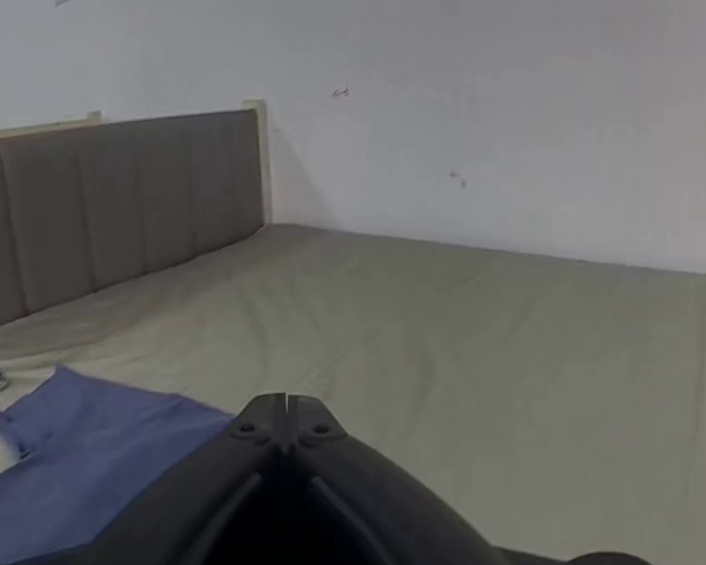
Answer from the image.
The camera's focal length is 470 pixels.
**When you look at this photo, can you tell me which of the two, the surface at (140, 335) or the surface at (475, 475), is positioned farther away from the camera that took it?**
The surface at (140, 335) is further.

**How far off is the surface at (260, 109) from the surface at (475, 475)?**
That's roughly 118.8 centimetres.

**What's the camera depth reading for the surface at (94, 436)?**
That's 48.9 centimetres.

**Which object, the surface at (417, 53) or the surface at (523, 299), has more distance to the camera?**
The surface at (417, 53) is further.

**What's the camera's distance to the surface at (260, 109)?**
Close to 132.7 centimetres.

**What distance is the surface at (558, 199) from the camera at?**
That's 108.5 centimetres.

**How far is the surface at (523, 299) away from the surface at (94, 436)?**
Roughly 74.9 centimetres.

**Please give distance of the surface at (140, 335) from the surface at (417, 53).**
The distance is about 93.2 centimetres.

